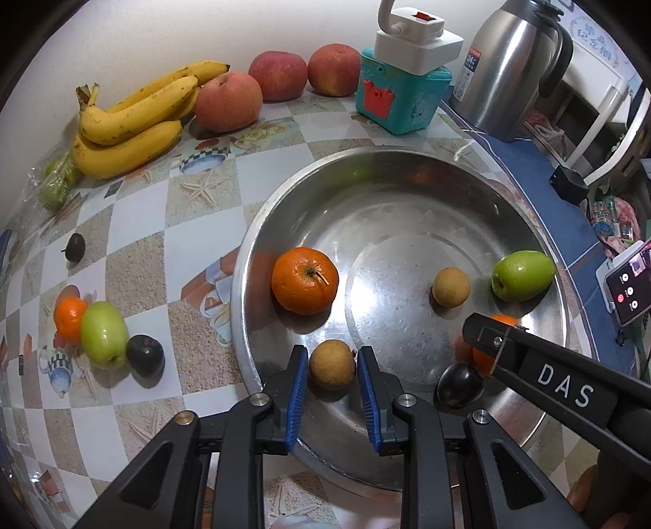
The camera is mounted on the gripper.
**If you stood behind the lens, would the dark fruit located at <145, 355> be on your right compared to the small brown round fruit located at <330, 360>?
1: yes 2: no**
2

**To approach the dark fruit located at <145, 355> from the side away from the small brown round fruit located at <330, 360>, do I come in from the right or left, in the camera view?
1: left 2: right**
1

